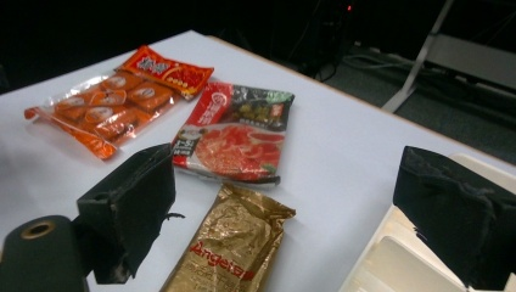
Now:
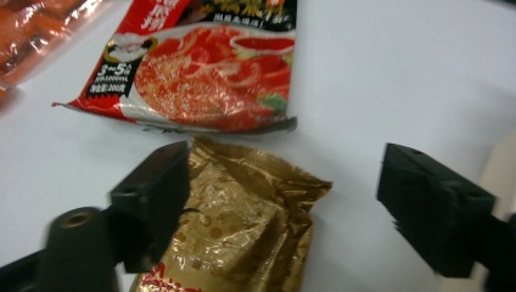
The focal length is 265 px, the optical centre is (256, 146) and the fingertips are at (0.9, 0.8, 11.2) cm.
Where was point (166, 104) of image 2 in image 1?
[210, 163]
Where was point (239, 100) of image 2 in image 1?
[250, 164]
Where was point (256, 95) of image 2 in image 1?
[259, 163]
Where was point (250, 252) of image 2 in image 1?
[248, 243]
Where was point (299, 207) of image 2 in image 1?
[277, 222]
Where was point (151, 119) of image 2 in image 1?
[202, 170]
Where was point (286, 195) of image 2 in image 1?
[271, 218]
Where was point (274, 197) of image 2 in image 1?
[264, 218]
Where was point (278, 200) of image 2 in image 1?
[266, 220]
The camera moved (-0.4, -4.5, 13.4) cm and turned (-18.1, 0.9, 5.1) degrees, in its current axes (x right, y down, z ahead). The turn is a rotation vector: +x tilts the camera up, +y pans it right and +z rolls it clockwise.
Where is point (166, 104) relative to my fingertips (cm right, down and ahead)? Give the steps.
In image 1: (210, 163)
Lens distortion: small
Corrected for the turn = (210, 163) rotated by (18.1, -0.9, -5.1) degrees = (202, 82)
Shift in x = 202 - 166 = 36 px
Pixels from centre = 202 - 256 = -54 px
Depth = (focal length * move right - pixels from centre * move ahead) / shift = (265 * (-0.4) - (-54) * 13.4) / 36 = (-106 - (-723.6)) / 36 = 617.6 / 36 = 17.2 cm
Right of the camera = (x - centre x) * depth / focal length = (166 - 256) * 17.2 / 265 = -5.8 cm
Down from the camera = (y - centre y) * depth / focal length = (104 - 146) * 17.2 / 265 = -2.7 cm
From the fingertips = (right, down, depth) - fingertips = (-5.8, -2.7, 17.2) - (0.9, 0.8, 11.2) = (-6.7, -3.5, 6.0) cm
Is that point where the fingertips would close? no
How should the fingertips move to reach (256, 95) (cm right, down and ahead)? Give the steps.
In image 1: (259, 163)
Lens distortion: small
Corrected for the turn = (259, 163) rotated by (18.1, -0.9, -5.1) degrees = (253, 78)
Shift in y = 78 - 95 = -17 px
Pixels from centre = 78 - 146 = -68 px
Depth = (focal length * move down - pixels from centre * move ahead) / shift = (265 * (-4.5) - (-68) * 13.4) / (-17) = (-1192.5 - (-911.2)) / (-17) = -281.3 / (-17) = 16.5 cm
Right of the camera = (x - centre x) * depth / focal length = (256 - 256) * 16.5 / 265 = 0.0 cm
Down from the camera = (y - centre y) * depth / focal length = (95 - 146) * 16.5 / 265 = -3.2 cm
From the fingertips = (right, down, depth) - fingertips = (0.0, -3.2, 16.5) - (0.9, 0.8, 11.2) = (-0.9, -4.0, 5.3) cm
Is that point where the fingertips would close? no
